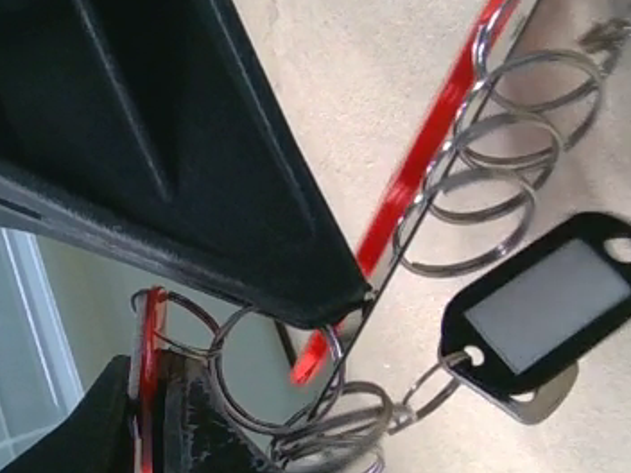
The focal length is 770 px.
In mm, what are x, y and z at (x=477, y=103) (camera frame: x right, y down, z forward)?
(41, -35, 208)

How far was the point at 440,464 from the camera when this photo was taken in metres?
0.289

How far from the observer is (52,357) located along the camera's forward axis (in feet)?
1.090

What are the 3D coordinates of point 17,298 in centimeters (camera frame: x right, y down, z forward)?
(-13.8, 2.9, 34.0)

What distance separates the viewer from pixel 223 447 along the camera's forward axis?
3.82 inches

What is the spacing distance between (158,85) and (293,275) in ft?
0.132

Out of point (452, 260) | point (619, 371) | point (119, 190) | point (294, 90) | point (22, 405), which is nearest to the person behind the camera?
point (119, 190)

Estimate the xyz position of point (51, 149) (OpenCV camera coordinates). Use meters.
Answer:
(-0.046, -0.015, 0.129)

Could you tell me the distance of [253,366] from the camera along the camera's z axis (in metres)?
0.379

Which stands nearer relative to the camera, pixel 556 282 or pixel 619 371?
pixel 556 282

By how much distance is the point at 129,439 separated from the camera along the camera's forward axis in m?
0.102

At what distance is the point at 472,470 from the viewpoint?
0.885 ft

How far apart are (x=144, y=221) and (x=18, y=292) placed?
0.786 feet

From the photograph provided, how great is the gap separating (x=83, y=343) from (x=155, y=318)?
213 mm

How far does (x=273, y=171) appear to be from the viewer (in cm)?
13.1

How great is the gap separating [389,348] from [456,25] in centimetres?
13.1

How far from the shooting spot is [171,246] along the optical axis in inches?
5.03

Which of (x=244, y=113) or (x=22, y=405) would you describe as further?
(x=22, y=405)

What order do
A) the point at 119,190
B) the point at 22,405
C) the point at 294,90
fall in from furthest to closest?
the point at 22,405 > the point at 294,90 > the point at 119,190

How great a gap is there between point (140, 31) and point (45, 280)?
226 millimetres

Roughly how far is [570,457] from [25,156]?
16.8 centimetres

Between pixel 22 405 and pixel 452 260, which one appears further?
pixel 22 405

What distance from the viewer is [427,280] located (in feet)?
0.860
